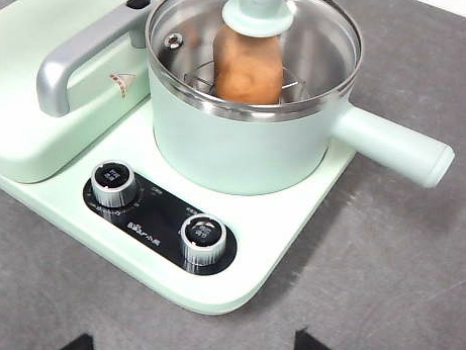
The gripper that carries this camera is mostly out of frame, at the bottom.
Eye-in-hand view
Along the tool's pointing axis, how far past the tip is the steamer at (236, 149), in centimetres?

roughly 22.0 cm

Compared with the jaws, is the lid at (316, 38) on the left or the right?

right

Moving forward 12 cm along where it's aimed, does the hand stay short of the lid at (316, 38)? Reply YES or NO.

YES

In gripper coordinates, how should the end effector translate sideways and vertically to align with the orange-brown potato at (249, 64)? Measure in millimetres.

right by 40 mm, then up by 70 mm

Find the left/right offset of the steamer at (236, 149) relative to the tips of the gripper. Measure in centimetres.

right by 3.0 cm

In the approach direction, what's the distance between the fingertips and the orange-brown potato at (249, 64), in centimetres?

roughly 24.9 cm

